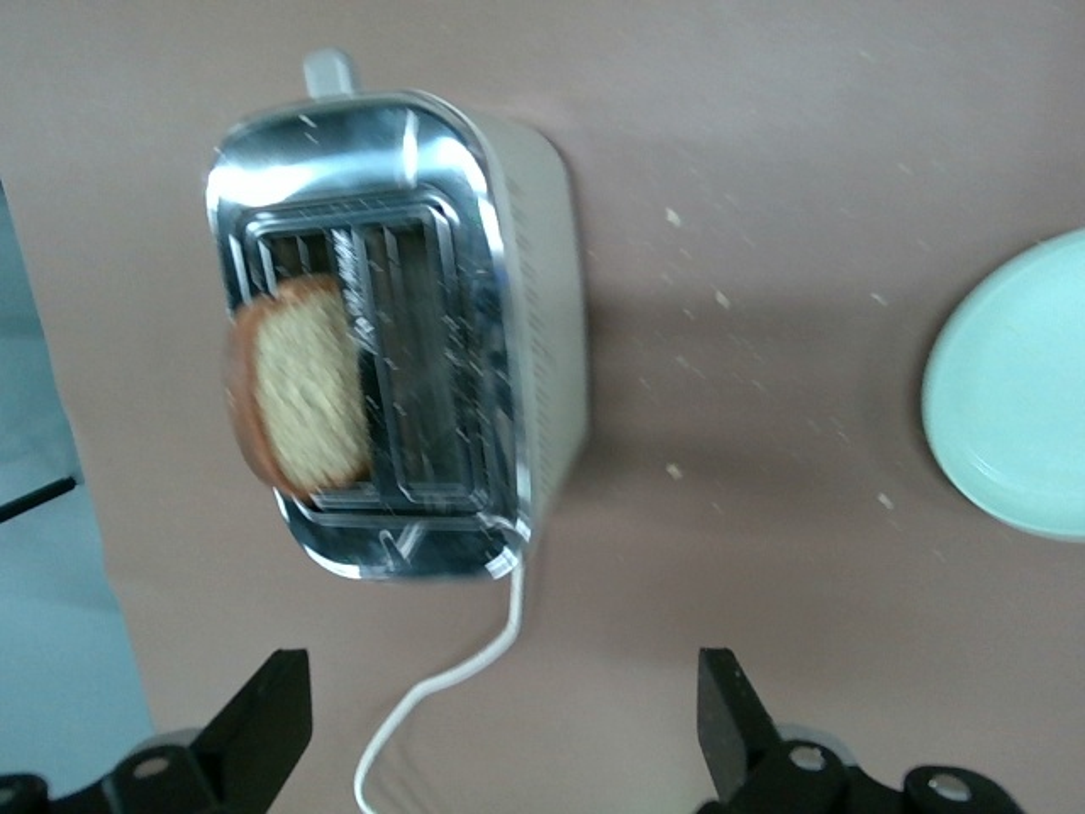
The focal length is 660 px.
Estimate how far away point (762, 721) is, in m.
0.117
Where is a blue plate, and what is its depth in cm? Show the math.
Pixel: (1004, 382)
Opposite edges: (1003, 267), (1003, 521)
Span in the image = 521 - 267 = 254 px
Physical span ≈ 16.9 cm
Depth = focal length × physical span / span in the image = 660 × 16.9 / 254 = 43.9 cm
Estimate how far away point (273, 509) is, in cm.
60.4
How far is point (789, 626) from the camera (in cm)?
51.9
